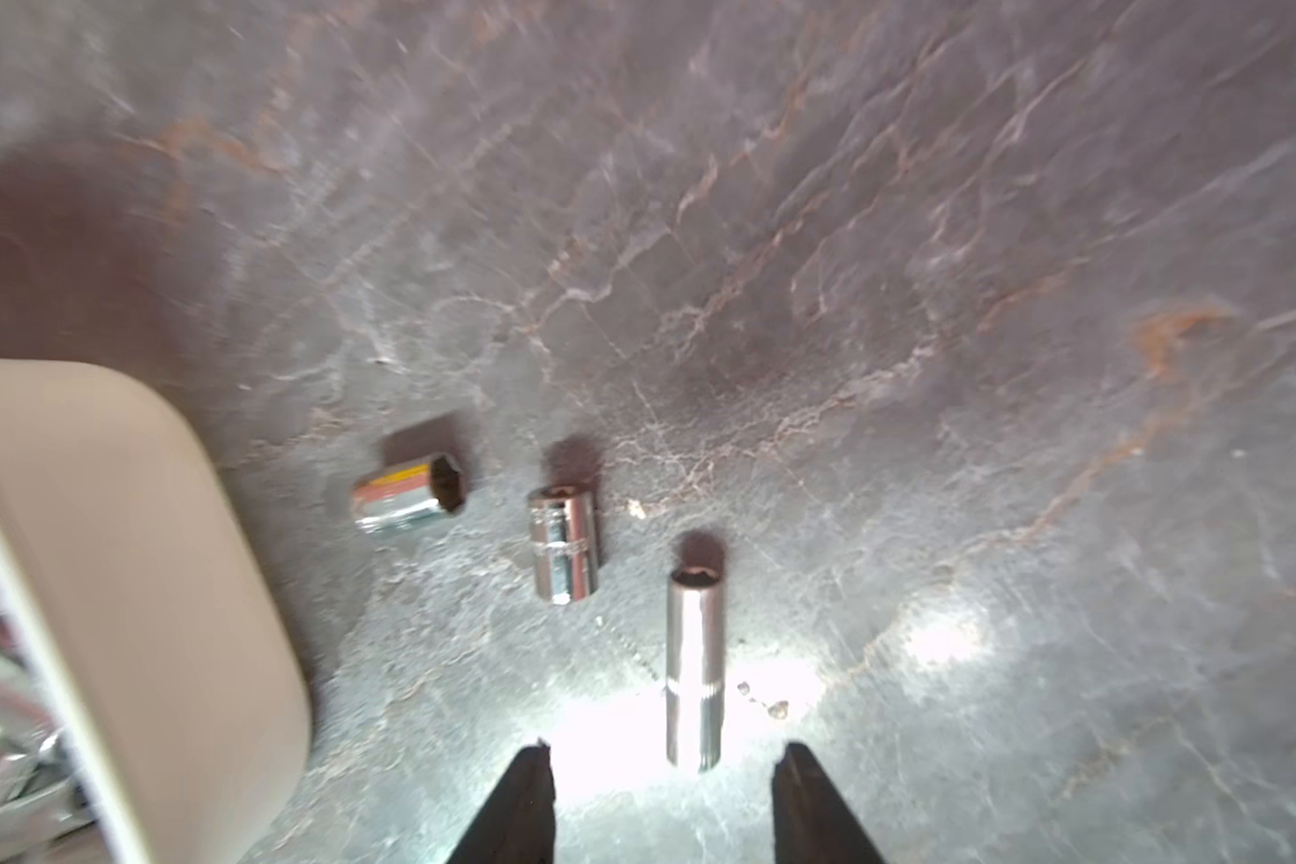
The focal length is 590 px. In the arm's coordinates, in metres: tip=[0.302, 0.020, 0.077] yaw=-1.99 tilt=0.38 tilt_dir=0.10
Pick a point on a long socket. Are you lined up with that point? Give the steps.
Long socket: at (694, 668)
Going straight down, the gripper lands at: (701, 631)
Gap right in the image ≈ -0.001 m
Gap up in the image ≈ -0.009 m
Image right, in the arm's axes = (cos(yaw), sin(yaw)) = (cos(-1.99), sin(-1.99)) = (-0.407, -0.913)
Image up, in the arm's axes = (-sin(yaw), cos(yaw)) = (0.913, -0.407)
Move = gap right × image right + gap up × image up = -0.001 × (-0.407, -0.913) + (-0.009) × (0.913, -0.407) = (-0.008, 0.005) m
Goal = tip + move = (0.302, 0.020) + (-0.008, 0.005) = (0.294, 0.025) m
Distance to move = √((-0.008)² + 0.005²) = 0.009 m
Lined up (within 0.02 m)? 0.009 < 0.02, so yes
